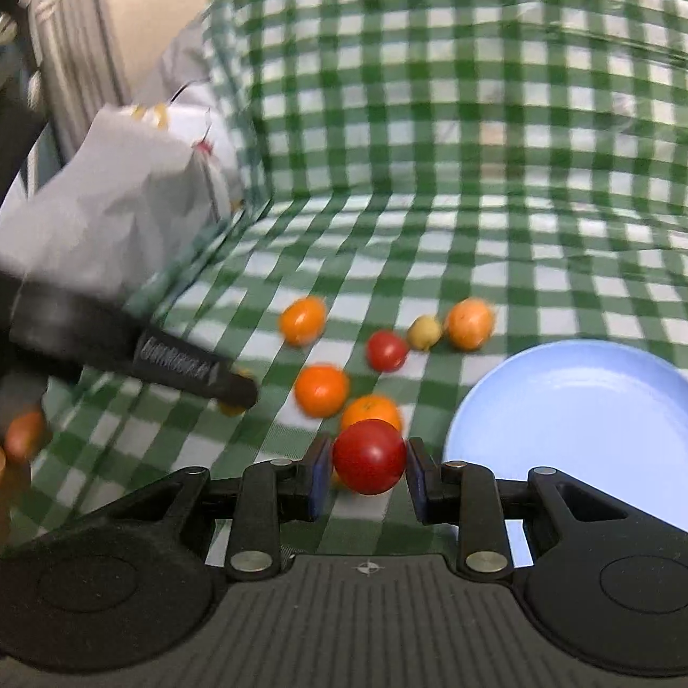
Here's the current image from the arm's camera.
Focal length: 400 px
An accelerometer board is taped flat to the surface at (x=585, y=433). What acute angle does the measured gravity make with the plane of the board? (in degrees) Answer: 84
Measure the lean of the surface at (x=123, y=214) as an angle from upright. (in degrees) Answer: 15
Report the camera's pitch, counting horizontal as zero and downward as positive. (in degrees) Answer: 42
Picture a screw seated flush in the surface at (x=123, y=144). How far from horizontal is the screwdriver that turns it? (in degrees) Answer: 53
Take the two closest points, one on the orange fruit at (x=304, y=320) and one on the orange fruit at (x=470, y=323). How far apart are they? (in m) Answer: 0.098
